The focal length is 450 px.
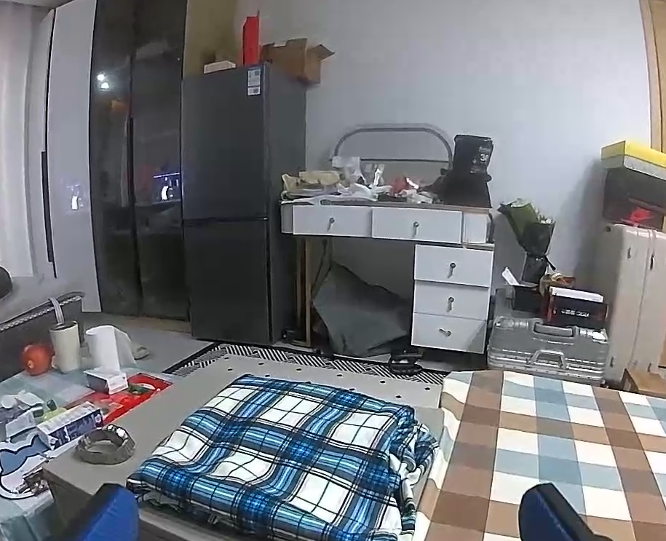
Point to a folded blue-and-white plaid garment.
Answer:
(283,454)

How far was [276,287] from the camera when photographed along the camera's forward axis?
6.880ft

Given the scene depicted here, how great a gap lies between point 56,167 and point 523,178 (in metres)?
2.712

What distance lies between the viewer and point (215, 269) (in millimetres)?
2132

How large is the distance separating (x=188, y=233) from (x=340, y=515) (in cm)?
200.0

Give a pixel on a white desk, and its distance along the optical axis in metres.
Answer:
(399, 228), 1.857 metres

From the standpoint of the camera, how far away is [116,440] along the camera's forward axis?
46.4 centimetres

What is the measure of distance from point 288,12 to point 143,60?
85.6 centimetres

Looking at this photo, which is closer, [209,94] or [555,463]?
[555,463]

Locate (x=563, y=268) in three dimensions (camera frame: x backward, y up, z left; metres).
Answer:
(-2.040, 0.054, -1.141)

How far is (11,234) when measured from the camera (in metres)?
2.369

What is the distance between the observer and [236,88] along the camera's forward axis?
1946mm

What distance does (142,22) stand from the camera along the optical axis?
213.4 cm

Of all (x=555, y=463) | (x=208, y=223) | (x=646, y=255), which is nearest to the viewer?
(x=555, y=463)

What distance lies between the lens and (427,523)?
41.1 cm

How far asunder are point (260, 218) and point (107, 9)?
180.7 centimetres

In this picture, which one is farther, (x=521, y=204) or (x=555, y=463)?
(x=521, y=204)

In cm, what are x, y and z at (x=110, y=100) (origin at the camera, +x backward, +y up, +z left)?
(-228.2, 106.2, 127.4)

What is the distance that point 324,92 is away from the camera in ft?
7.622
